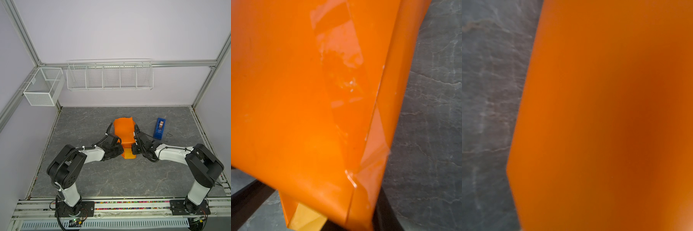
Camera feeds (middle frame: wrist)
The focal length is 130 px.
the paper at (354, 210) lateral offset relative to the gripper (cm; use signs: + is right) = -0.2
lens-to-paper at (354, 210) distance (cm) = 5.7
